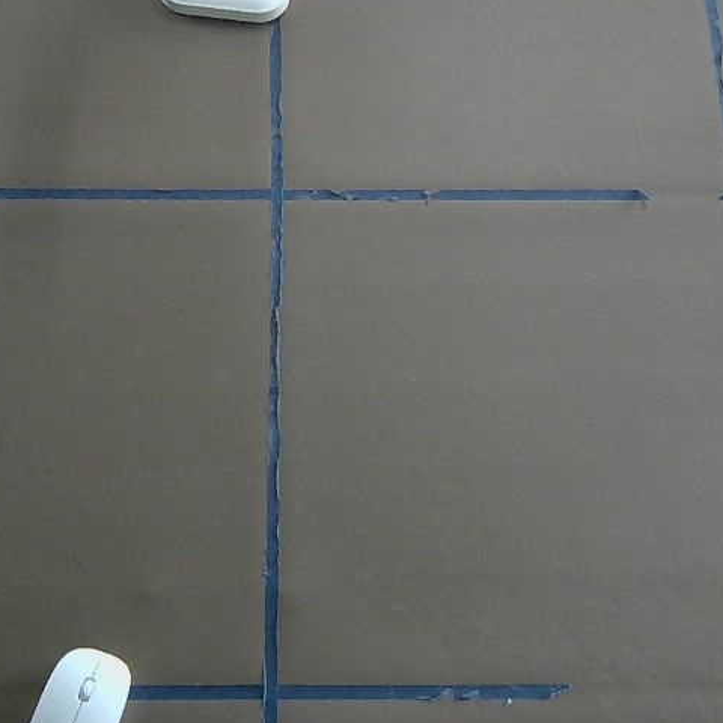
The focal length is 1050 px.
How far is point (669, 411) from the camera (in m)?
0.831
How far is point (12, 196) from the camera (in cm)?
89.5
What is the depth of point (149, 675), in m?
0.758
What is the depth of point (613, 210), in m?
0.894
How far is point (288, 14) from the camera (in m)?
0.962
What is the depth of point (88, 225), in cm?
89.1
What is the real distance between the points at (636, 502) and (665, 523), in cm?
2.5
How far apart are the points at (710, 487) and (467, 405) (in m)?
0.196
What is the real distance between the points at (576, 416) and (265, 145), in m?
0.347
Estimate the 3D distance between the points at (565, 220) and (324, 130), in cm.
22.2
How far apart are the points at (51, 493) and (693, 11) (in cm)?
71.4
